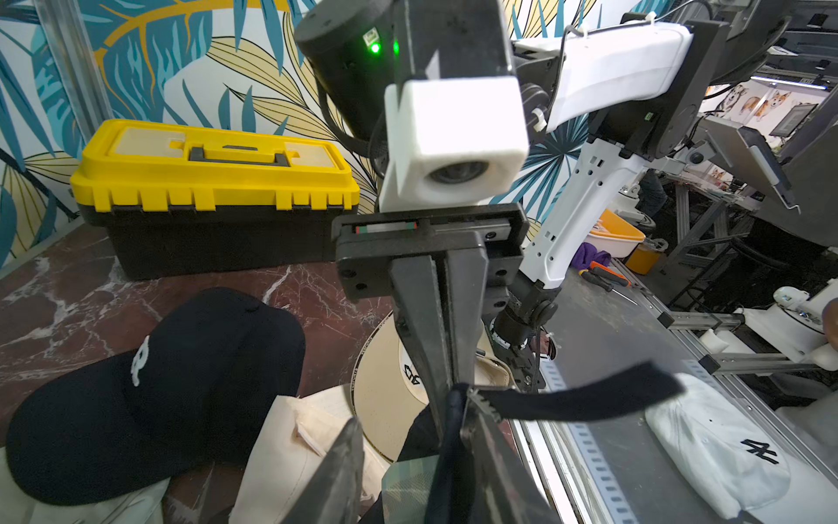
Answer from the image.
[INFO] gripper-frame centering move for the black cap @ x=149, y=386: left 25.7 cm, then down 13.8 cm
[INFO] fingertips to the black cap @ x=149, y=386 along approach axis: 13.7 cm
